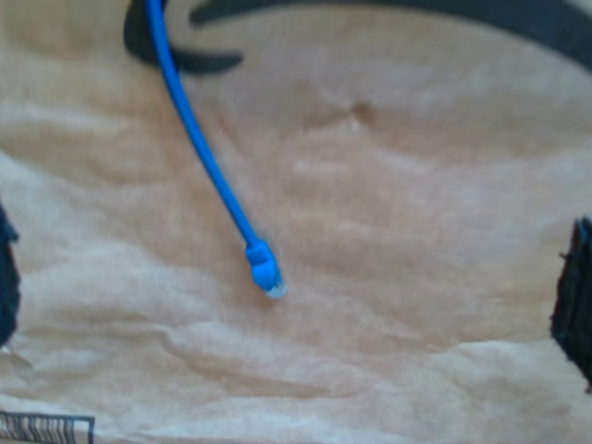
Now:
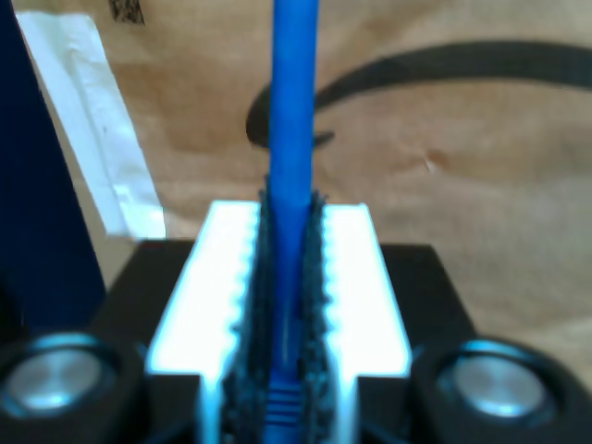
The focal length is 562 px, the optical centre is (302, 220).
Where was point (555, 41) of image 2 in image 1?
out of view
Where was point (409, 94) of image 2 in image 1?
[343, 18]
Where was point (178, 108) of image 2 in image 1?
out of view
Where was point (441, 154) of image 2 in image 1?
[370, 108]
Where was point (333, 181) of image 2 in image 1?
[230, 130]
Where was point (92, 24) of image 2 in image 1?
out of view
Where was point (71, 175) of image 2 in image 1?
out of view
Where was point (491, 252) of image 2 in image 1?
[408, 241]
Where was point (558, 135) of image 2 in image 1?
[506, 98]
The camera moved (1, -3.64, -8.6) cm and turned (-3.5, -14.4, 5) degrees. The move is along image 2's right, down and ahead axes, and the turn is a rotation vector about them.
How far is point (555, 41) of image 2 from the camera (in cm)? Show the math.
Match in image 1: out of view, so can't triangulate
Estimated depth ≈ 28.6 cm
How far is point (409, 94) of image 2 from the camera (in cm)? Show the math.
Match in image 1: (343, 18)
Lens distortion: small
Without the rotation = (343, 18) rotated by (3.5, 14.4, -5) degrees = (472, -42)
Shift in y = -42 − 94 = -136 px
Pixels from centre = -42 − 220 = -262 px
Depth = (focal length × move down − pixels from centre × move ahead) / shift = (562 × (-3.64) − (-262) × (-8.6)) / (-136) = (-2045.68 − 2253.2) / (-136) = -4298.88 / (-136) = 31.6 cm
